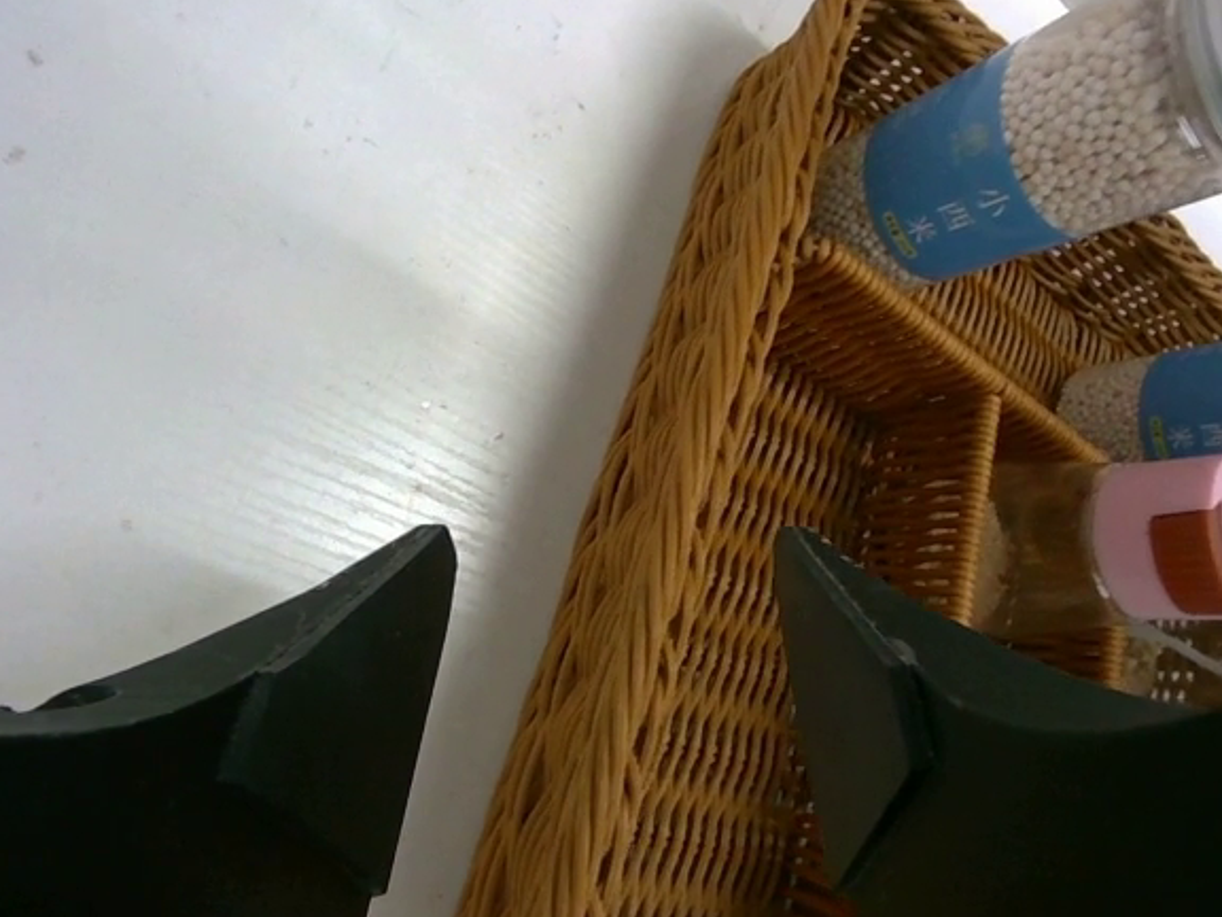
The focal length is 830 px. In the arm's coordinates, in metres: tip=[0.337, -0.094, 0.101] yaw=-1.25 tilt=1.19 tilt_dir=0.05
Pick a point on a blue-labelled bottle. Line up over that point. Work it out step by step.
Blue-labelled bottle: pixel (1178, 90)
Where the gripper would land: (434, 576)
Gap right in the image ≈ 0.116 m
Gap up in the image ≈ 0.106 m
Image right, in the arm's axes = (cos(yaw), sin(yaw)) = (cos(-1.25), sin(-1.25)) = (0.315, -0.949)
Image up, in the arm's axes = (-sin(yaw), cos(yaw)) = (0.949, 0.315)
Move = gap right × image right + gap up × image up = 0.116 × (0.315, -0.949) + 0.106 × (0.949, 0.315) = (0.137, -0.077) m
Target = tip + move = (0.337, -0.094) + (0.137, -0.077) = (0.474, -0.171) m
Distance to move = √(0.137² + (-0.077)²) = 0.157 m
Lined up already (within 0.02 m)? 0.157 ≥ 0.02, so no
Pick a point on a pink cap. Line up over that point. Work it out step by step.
Pink cap: pixel (1189, 531)
Where the gripper would land: (434, 576)
Gap right in the image ≈ 0.168 m
Gap up in the image ≈ 0.011 m
Image right, in the arm's axes = (cos(yaw), sin(yaw)) = (cos(-1.25), sin(-1.25)) = (0.315, -0.949)
Image up, in the arm's axes = (-sin(yaw), cos(yaw)) = (0.949, 0.315)
Move = gap right × image right + gap up × image up = 0.168 × (0.315, -0.949) + 0.011 × (0.949, 0.315) = (0.063, -0.156) m
Target = tip + move = (0.337, -0.094) + (0.063, -0.156) = (0.400, -0.250) m
Distance to move = √(0.063² + (-0.156)²) = 0.168 m
Lined up already (within 0.02 m)? 0.168 ≥ 0.02, so no
